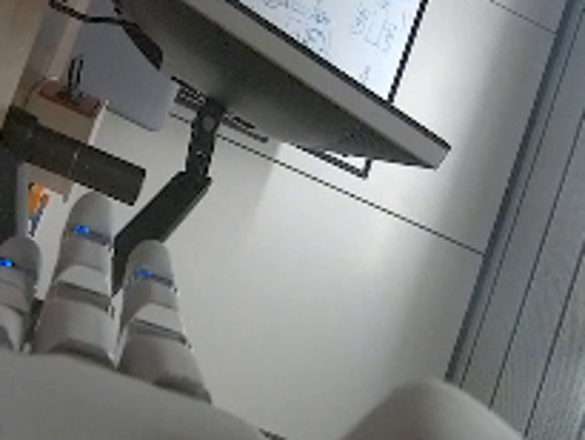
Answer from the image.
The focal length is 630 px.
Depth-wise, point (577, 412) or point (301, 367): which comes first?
point (577, 412)

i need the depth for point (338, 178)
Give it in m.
2.46 metres

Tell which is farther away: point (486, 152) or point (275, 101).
point (486, 152)

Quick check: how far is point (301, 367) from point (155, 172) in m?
0.88 metres

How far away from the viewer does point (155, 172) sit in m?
2.17 metres

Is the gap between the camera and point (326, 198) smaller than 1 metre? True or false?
false

